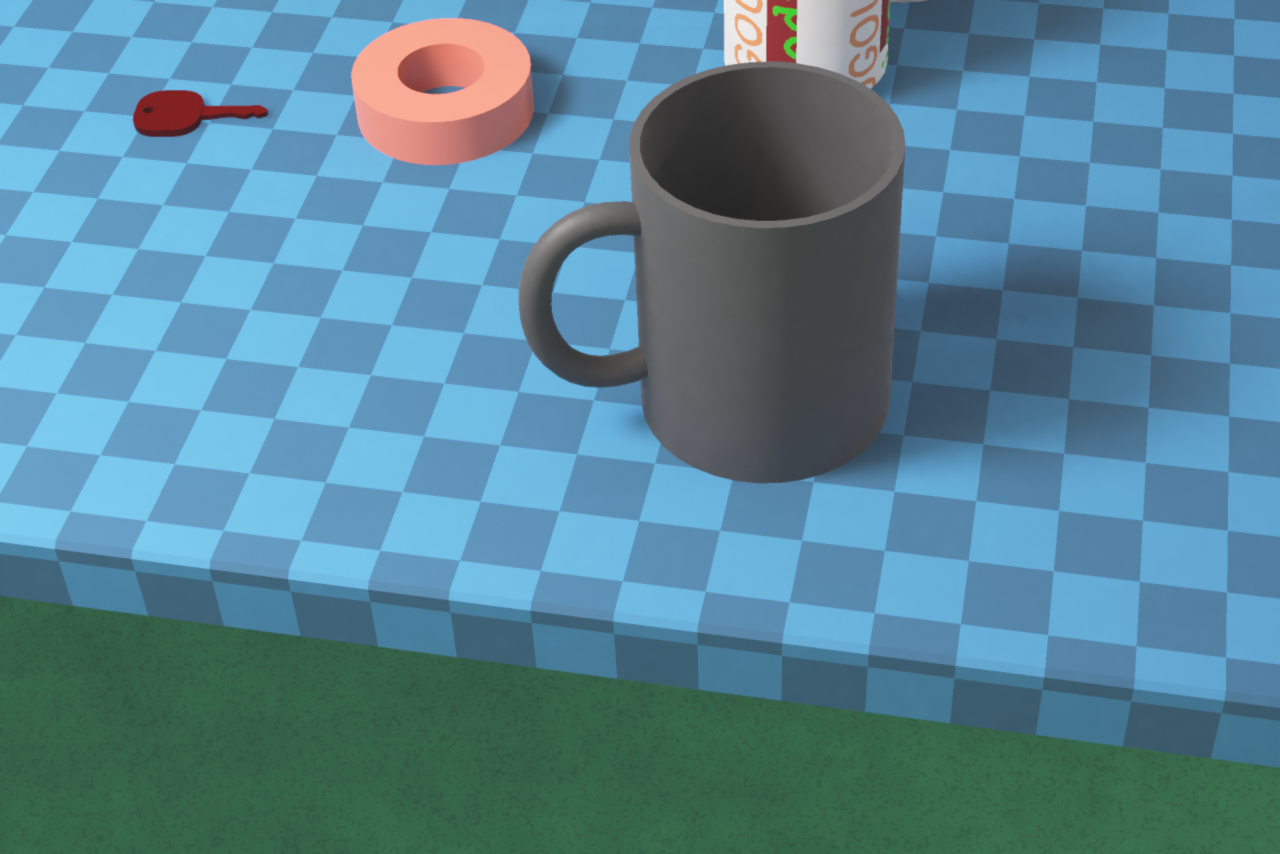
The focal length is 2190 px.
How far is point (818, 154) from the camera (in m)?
0.671
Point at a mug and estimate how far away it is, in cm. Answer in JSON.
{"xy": [749, 297], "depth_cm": 61.8}
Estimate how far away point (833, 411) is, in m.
0.655
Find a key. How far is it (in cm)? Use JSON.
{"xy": [183, 113], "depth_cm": 81.3}
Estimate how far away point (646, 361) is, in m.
0.669
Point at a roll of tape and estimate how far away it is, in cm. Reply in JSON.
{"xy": [448, 116], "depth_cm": 77.9}
